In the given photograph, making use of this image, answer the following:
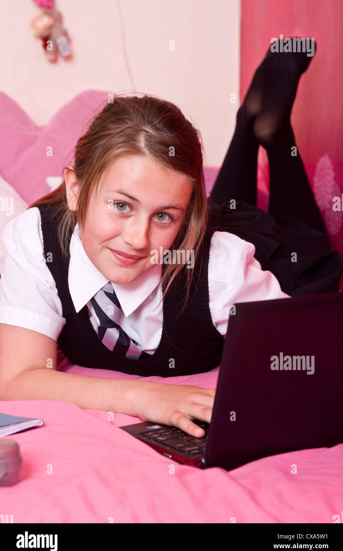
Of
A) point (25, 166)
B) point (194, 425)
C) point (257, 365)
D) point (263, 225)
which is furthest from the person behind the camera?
point (25, 166)

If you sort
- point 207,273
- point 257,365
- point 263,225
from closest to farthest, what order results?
point 257,365 → point 207,273 → point 263,225

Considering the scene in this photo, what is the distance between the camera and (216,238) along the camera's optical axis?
1.18 metres

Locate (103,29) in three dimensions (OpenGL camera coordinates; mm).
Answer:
(-281, 1009, -2264)

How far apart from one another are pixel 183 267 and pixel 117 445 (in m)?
0.45

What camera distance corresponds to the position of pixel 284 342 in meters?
0.67

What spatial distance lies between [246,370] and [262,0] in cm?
203

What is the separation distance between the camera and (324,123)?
5.70 ft

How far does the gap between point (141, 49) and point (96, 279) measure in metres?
1.56

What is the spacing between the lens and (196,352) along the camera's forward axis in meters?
1.15

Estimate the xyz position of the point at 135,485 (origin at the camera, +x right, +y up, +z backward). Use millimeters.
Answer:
(-42, -245, -641)

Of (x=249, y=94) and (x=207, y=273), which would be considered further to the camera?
(x=249, y=94)

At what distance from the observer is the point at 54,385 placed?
949mm

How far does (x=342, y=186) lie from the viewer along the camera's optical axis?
1.61m

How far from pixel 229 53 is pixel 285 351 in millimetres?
2076

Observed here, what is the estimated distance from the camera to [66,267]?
43.9 inches

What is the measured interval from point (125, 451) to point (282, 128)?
117cm

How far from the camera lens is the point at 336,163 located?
1.66 metres

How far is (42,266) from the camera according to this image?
111 cm

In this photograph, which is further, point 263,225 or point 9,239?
point 263,225

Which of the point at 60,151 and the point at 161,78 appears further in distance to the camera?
the point at 161,78

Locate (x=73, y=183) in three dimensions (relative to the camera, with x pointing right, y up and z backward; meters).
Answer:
(-0.19, 0.18, -1.08)

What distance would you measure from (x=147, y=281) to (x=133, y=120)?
0.31m
